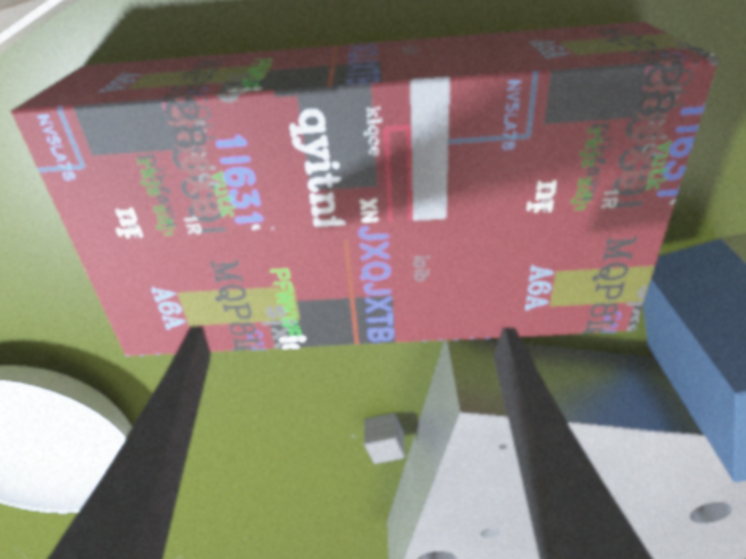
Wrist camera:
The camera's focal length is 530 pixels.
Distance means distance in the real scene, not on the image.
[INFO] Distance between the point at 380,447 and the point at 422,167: 0.185 meters
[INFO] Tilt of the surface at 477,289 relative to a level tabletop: 0 degrees
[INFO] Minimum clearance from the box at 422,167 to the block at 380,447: 0.101 meters
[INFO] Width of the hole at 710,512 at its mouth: 0.021 meters
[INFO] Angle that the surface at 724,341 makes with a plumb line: 0 degrees
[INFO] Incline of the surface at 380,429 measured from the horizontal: 90 degrees
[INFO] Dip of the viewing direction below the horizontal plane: 53 degrees
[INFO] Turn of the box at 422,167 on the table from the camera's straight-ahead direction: 88 degrees
